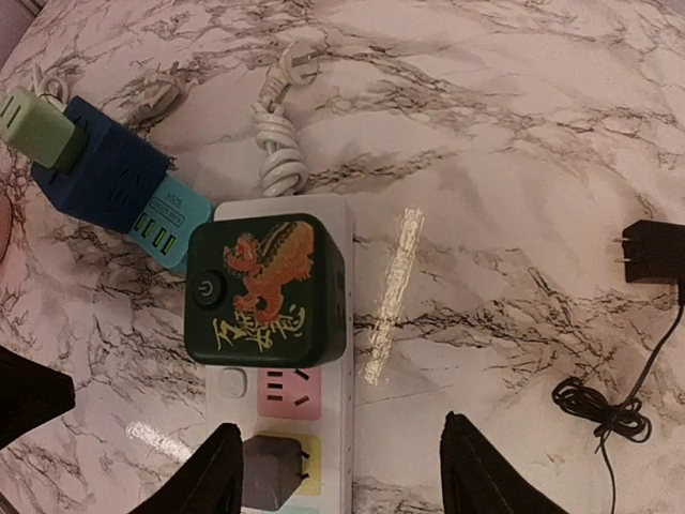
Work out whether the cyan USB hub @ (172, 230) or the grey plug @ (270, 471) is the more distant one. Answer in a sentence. When the cyan USB hub @ (172, 230) and the grey plug @ (270, 471) are compared by camera distance, the farther is the cyan USB hub.
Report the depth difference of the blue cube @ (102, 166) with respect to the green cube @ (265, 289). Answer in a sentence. Compared with the green cube @ (265, 289), the blue cube @ (102, 166) is farther from the lens by 4.4 cm.
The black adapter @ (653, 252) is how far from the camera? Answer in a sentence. In camera coordinates, the black adapter @ (653, 252) has a depth of 16.0 cm.
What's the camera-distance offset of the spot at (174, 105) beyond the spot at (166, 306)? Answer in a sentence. The distance from the camera to the spot at (174, 105) exceeds that to the spot at (166, 306) by 4.4 cm.
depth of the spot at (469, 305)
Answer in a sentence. Along the camera's viewing axis, the spot at (469, 305) is 20.0 cm out.
